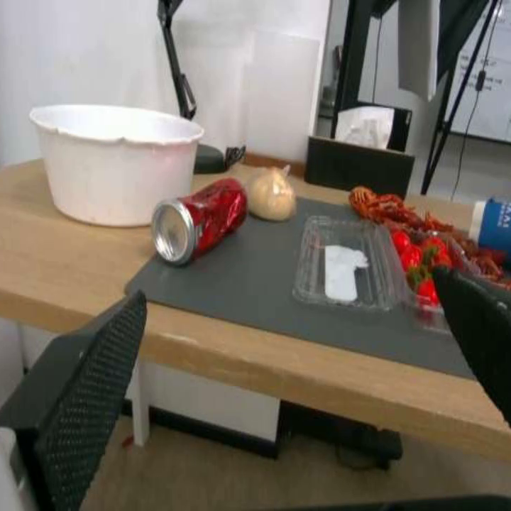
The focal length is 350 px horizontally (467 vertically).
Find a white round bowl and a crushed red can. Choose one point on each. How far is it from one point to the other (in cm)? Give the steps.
White round bowl: at (117, 160), depth: about 40.8 cm
Crushed red can: at (191, 224), depth: about 36.3 cm
Gap in the image plane: about 11.4 cm
Depth gap = 40.8 - 36.3 = 4.5 cm
Straight-line distance = sqrt(gap in the image plane^2 + depth gap^2) = sqrt(11.4^2 + 4.5^2) = 12.3 cm
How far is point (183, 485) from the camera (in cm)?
108.2
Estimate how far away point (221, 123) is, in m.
0.90
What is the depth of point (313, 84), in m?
0.79
